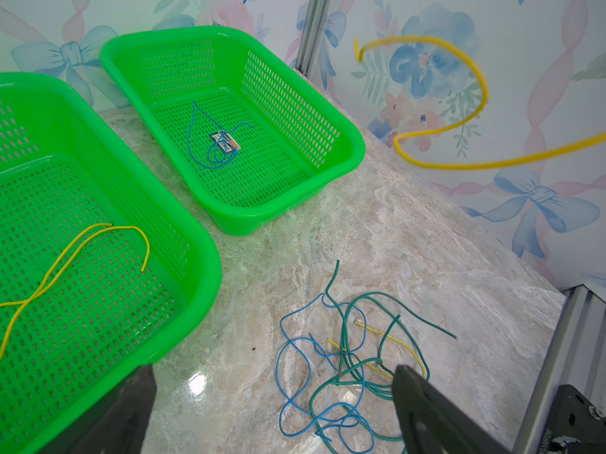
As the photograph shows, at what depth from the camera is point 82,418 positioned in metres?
0.061

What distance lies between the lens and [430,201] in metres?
0.506

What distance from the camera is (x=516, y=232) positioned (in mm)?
521

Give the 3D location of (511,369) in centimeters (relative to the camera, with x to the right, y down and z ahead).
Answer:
(27.0, 17.5, 36.4)

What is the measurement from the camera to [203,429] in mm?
231

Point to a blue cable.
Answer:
[193, 136]

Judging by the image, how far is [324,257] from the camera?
1.222ft

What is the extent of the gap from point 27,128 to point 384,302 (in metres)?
0.521

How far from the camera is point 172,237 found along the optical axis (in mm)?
254

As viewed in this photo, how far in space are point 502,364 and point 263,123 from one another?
51.3 centimetres

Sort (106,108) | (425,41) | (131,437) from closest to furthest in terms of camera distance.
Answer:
(131,437)
(106,108)
(425,41)

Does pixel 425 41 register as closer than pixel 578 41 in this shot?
No

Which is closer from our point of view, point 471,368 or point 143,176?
point 143,176

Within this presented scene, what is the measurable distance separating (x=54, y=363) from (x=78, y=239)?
5.12 inches

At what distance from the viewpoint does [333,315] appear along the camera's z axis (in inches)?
12.99

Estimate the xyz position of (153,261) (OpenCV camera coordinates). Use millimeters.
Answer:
(-183, 40, 293)

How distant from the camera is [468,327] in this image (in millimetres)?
380

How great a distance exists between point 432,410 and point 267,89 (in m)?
0.502

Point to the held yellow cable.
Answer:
(485, 88)
